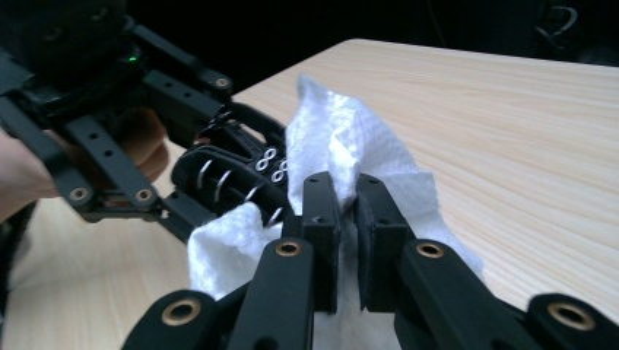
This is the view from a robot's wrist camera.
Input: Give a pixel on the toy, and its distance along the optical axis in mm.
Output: Toy not visible.
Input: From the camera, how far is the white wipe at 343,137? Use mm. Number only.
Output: 107
